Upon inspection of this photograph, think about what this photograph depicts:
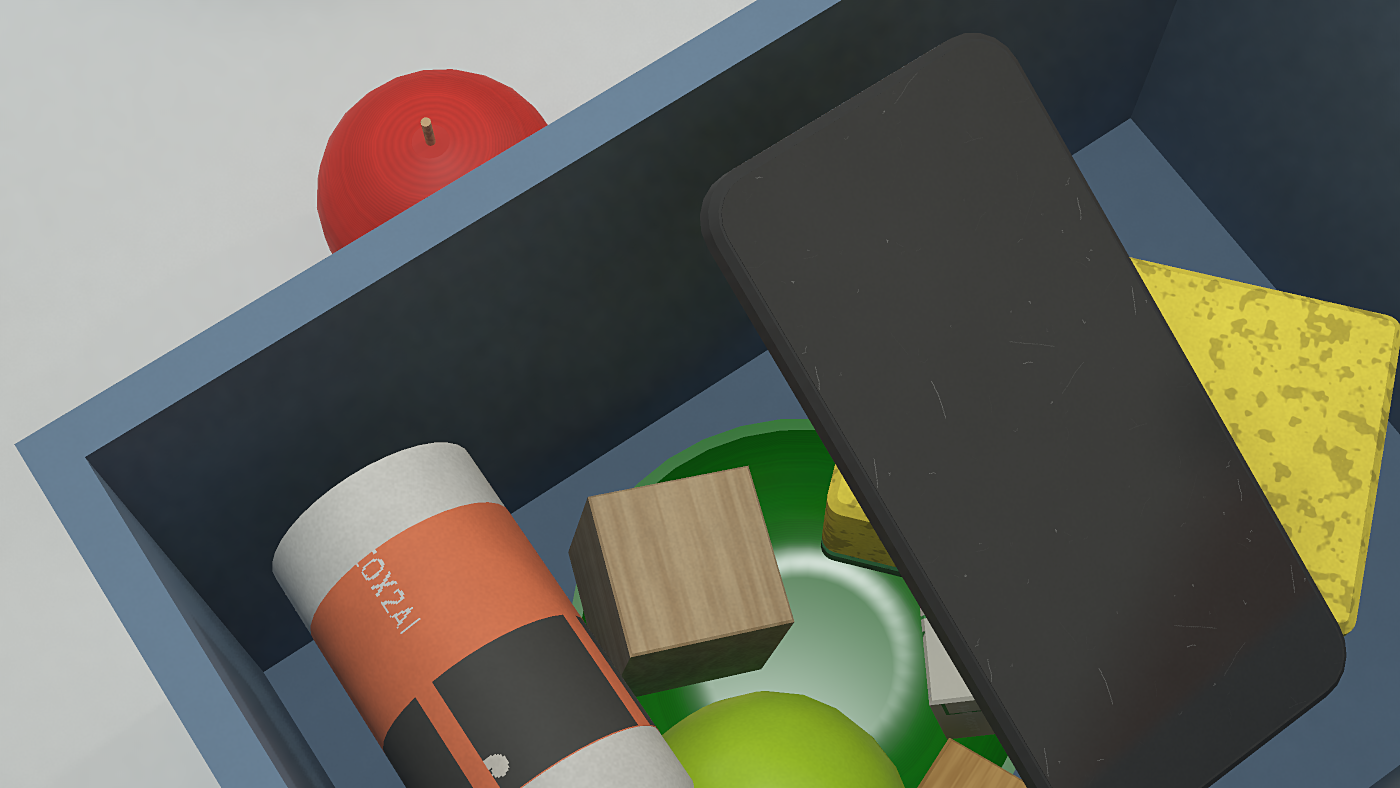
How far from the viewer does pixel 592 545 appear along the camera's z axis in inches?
19.34

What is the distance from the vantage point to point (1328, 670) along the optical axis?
41.3 cm

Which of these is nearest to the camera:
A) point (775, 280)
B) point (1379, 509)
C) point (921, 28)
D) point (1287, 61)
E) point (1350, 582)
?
point (775, 280)

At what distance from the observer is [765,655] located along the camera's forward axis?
50.6 centimetres

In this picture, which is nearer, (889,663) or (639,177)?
(639,177)

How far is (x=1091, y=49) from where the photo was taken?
529mm

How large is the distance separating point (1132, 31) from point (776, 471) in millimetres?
143

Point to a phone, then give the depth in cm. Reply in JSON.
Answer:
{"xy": [1024, 429], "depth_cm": 39.7}

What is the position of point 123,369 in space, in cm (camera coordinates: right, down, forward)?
(-15.6, -0.7, 57.2)

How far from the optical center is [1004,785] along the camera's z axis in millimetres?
473

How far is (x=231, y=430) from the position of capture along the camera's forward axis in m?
0.411

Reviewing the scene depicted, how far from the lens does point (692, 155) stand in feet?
1.429

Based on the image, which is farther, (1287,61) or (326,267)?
(1287,61)

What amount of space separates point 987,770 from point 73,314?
27.8 centimetres

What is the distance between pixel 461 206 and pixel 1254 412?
168 mm

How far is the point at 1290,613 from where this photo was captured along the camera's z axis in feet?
1.350

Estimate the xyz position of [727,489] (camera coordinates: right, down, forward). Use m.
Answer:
(0.006, 0.022, 0.493)

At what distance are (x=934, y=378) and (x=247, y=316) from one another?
0.128 meters
